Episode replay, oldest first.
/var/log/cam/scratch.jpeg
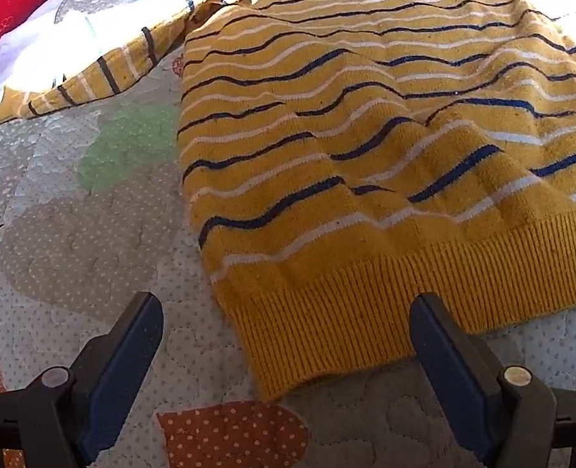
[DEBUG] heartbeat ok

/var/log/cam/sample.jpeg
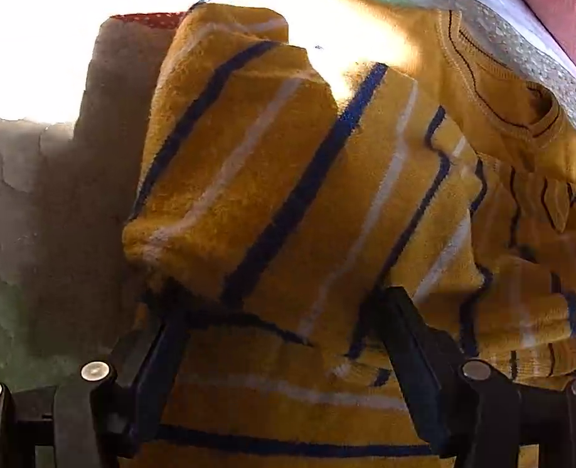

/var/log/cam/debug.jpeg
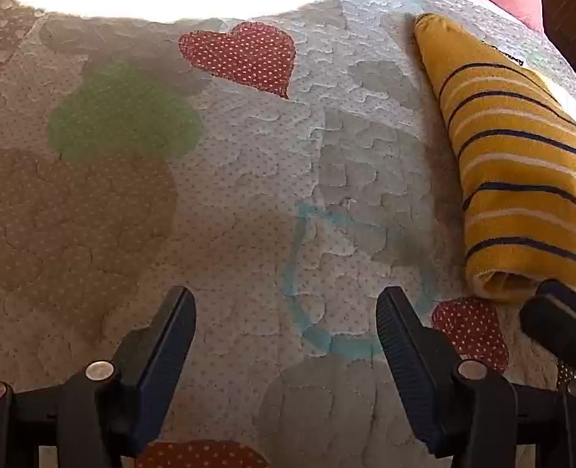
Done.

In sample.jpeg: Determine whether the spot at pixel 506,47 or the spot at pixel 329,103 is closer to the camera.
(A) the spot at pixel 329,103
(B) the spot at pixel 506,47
(A)
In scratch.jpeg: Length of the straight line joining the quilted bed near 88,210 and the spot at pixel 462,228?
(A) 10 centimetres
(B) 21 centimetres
(B)
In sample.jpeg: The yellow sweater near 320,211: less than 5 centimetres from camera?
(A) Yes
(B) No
(B)
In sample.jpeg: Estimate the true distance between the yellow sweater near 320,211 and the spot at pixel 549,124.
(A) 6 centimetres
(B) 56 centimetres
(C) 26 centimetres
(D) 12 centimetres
(C)
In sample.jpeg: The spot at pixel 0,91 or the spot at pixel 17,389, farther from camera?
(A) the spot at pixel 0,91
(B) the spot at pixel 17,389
(A)
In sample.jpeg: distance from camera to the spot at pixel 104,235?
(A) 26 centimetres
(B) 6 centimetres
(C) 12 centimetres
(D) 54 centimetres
(C)
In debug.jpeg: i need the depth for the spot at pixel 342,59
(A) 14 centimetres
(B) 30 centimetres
(B)
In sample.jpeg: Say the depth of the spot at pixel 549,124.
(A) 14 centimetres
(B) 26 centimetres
(B)
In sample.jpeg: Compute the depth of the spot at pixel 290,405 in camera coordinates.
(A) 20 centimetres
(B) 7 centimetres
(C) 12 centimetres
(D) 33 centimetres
(C)
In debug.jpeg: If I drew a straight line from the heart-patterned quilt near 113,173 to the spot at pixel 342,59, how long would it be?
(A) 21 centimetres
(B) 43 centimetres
(A)
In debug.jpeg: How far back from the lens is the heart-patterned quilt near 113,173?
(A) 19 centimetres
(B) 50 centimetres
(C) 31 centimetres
(A)
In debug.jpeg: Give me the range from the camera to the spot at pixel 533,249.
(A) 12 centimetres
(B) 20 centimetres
(B)
